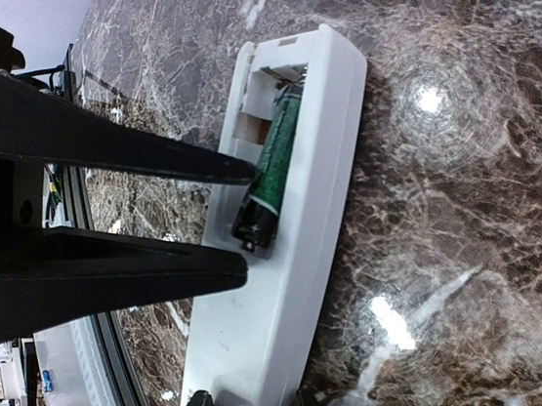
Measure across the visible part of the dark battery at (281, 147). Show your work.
Real size ≈ 4.4 cm
Edge pixels: (247, 250), (302, 87)
Size in pixels = √((302 − 247)² + (250 − 87)²) = 172 px
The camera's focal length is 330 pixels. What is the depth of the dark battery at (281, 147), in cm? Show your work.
Distance from the camera = focal length × real size / size in pixels = 330 × 4.4 / 172 = 8.4 cm
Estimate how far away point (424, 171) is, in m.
0.073
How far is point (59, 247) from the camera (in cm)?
9.1
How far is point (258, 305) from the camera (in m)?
0.083
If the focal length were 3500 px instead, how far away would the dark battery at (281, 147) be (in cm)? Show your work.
Distance from the camera = focal length × real size / size in pixels = 3500 × 4.4 / 172 = 89.5 cm
